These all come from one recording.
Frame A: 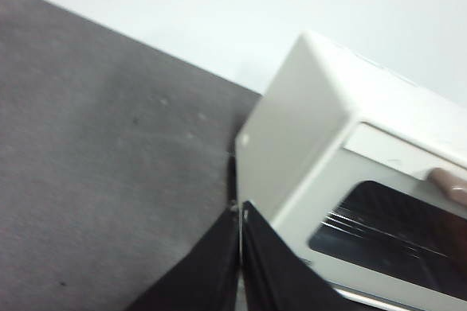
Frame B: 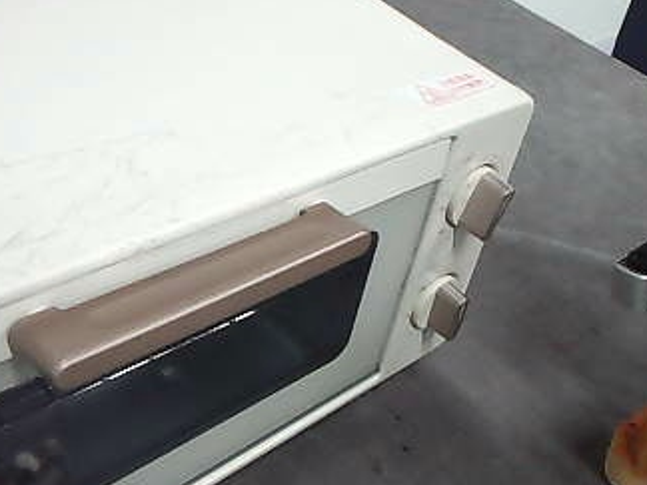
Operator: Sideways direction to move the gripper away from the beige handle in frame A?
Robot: left
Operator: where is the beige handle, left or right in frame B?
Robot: left
